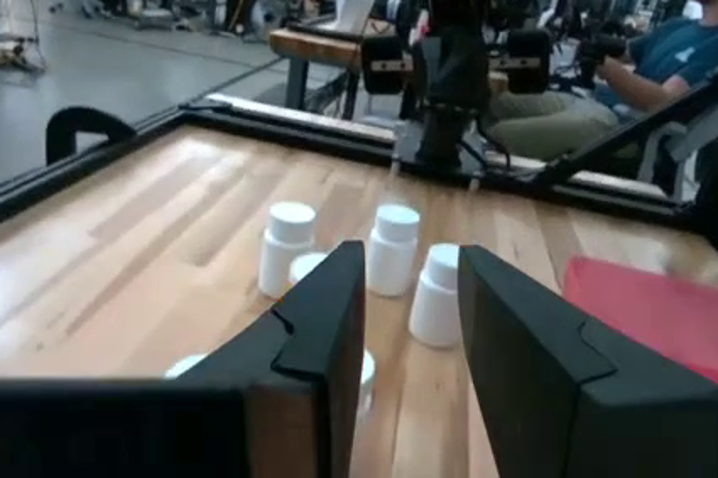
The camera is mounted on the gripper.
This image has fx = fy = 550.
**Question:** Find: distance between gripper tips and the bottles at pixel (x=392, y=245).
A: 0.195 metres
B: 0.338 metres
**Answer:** B

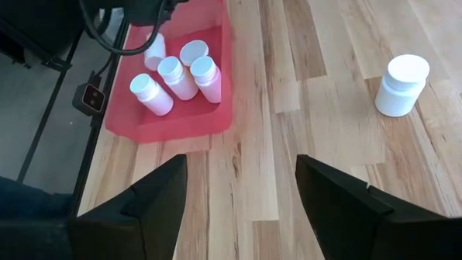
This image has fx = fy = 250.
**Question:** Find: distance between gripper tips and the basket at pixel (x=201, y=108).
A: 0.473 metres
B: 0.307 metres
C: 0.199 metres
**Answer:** B

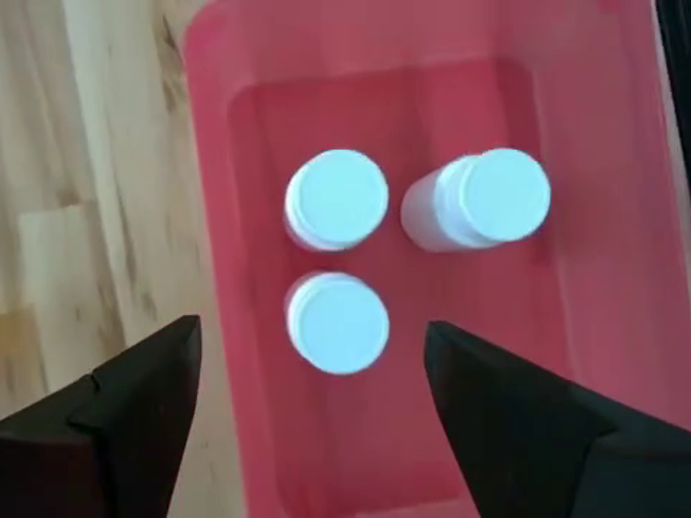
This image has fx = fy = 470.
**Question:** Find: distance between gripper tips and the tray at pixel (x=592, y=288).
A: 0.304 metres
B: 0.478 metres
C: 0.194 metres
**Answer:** C

